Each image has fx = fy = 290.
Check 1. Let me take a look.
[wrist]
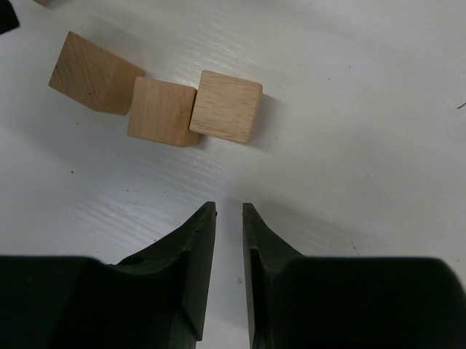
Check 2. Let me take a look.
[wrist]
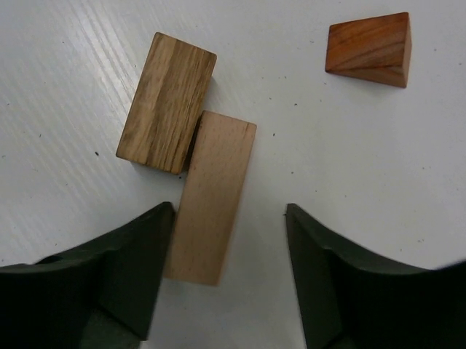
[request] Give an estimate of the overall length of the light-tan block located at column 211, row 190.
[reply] 8.8 centimetres
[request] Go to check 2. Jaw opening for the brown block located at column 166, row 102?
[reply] 3.0 centimetres
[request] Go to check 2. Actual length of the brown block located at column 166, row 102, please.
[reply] 5.9 centimetres
